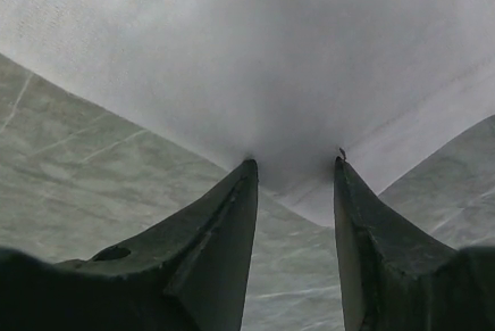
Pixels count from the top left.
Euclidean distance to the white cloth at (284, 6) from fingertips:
61 millimetres.
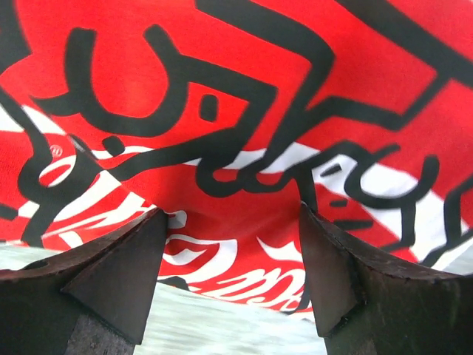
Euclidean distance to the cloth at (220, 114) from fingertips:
57 millimetres.
